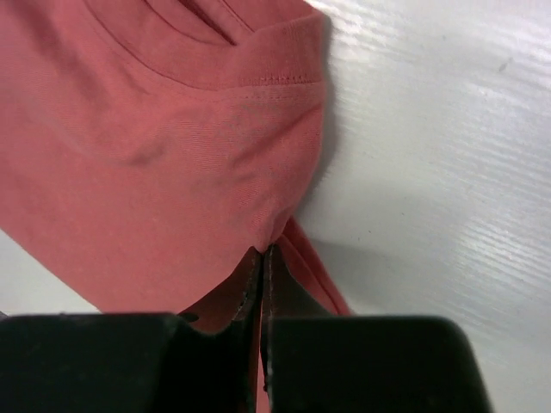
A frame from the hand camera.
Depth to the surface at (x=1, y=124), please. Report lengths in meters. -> About 0.182m from the camera.
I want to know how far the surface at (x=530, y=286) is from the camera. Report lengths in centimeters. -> Its depth is about 12.1cm.
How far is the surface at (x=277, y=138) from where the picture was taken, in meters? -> 0.125m.
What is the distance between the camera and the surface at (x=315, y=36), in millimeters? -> 111mm or so.
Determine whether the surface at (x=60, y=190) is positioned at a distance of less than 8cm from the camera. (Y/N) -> N
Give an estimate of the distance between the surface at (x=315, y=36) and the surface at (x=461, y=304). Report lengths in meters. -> Approximately 0.115m.
